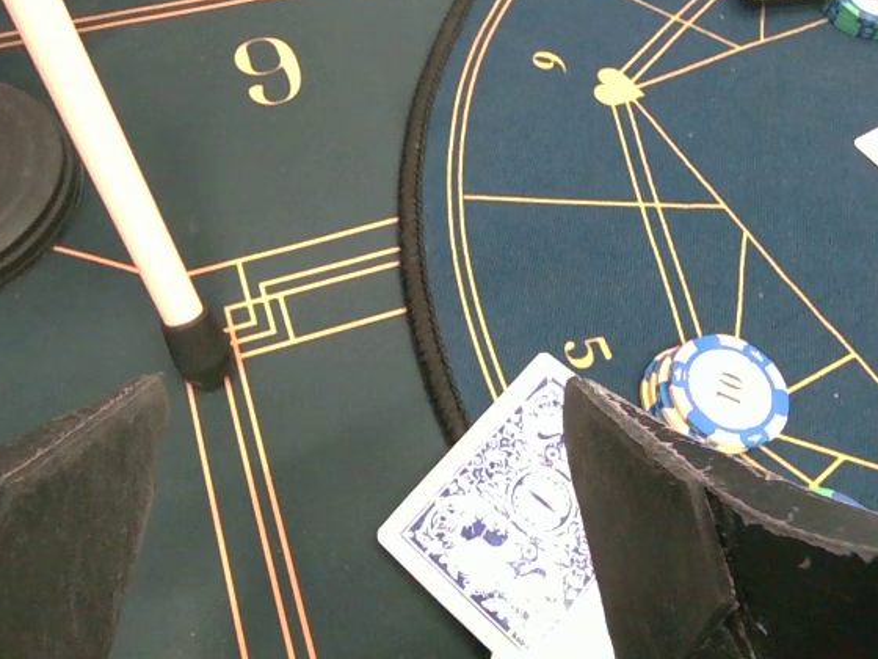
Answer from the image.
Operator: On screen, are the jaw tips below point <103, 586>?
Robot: No.
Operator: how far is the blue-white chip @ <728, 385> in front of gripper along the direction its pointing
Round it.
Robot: The blue-white chip @ <728, 385>: 0.04 metres.
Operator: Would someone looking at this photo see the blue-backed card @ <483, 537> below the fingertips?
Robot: Yes.
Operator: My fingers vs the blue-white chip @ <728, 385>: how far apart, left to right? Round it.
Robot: About 0.12 metres to the right.
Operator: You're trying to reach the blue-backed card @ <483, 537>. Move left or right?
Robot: Right, that's it.
